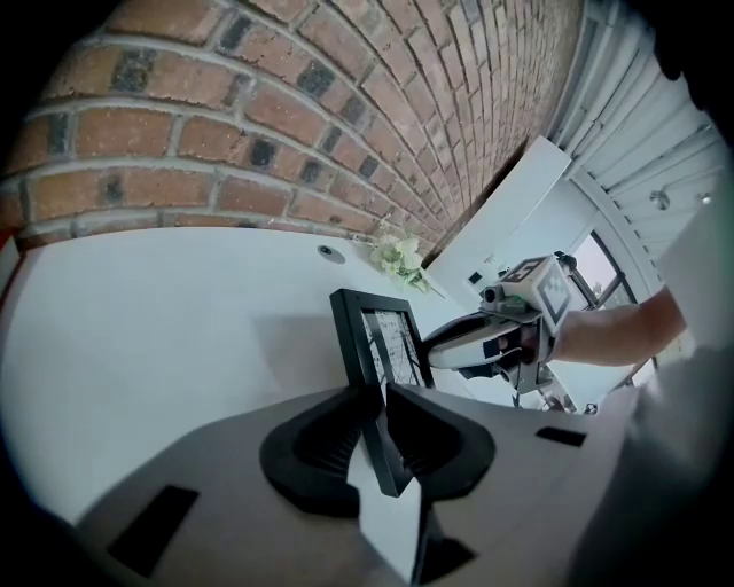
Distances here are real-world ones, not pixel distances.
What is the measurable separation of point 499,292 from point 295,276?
268 mm

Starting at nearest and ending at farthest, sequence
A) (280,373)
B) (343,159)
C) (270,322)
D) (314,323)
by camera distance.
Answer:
(280,373)
(270,322)
(314,323)
(343,159)

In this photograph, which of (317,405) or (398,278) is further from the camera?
(398,278)

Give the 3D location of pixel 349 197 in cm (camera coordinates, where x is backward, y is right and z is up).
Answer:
(-33.0, -4.2, 20.4)

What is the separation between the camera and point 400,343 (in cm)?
14.6

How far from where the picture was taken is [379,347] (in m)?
0.127

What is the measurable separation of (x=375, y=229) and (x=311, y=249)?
10.10 inches

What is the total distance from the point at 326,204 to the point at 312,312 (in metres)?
0.224

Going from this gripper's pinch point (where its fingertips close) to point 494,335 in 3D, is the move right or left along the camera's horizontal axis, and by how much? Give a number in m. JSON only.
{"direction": "right", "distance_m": 0.117}

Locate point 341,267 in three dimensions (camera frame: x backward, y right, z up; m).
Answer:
(-0.308, -0.051, 0.051)

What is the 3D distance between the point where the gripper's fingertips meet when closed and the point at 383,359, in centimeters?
1.7

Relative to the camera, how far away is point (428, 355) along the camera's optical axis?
17.5cm

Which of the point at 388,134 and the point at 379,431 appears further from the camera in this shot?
the point at 388,134

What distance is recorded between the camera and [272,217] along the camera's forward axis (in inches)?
9.73

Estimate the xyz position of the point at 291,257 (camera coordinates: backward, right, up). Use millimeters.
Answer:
(-245, -117, 58)

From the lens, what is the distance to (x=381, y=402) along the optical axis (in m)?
0.110

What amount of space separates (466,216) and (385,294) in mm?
1054

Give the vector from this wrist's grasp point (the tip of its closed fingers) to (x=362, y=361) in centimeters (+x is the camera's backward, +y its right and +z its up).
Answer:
(-0.3, -1.2, 0.9)

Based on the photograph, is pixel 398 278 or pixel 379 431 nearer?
pixel 379 431

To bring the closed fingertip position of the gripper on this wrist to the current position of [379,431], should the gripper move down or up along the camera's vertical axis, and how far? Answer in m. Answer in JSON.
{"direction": "down", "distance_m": 0.040}

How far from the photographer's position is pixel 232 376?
0.103 meters

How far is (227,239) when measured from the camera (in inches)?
7.40

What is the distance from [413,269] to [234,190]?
1.178 feet

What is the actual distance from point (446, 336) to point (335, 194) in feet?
1.015

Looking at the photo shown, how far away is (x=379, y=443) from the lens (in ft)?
0.328

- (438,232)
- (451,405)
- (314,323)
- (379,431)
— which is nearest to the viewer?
(451,405)

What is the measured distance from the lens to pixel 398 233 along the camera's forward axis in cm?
60.7
